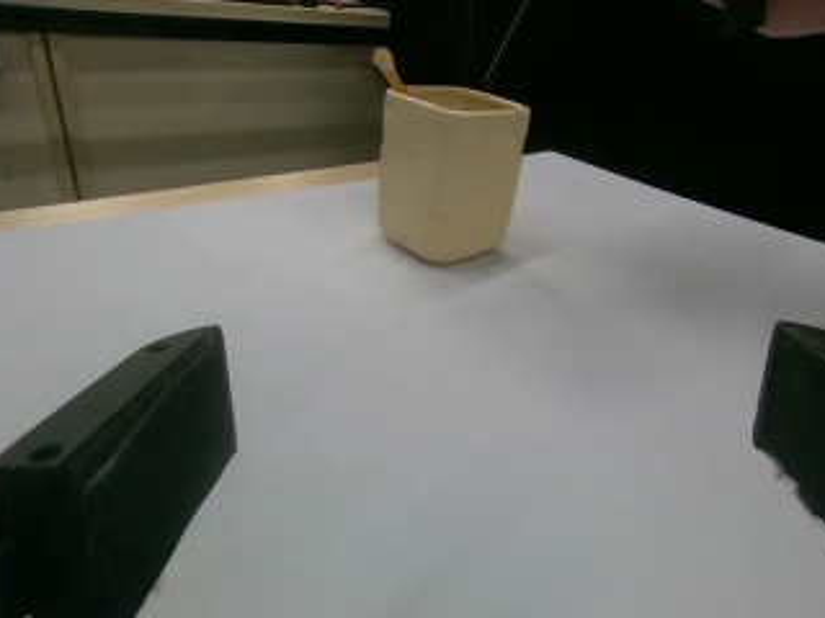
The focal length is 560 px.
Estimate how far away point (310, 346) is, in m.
0.303
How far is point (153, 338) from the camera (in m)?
0.292
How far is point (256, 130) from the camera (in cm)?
159.5
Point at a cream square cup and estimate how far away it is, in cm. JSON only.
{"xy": [455, 130], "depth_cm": 35.1}
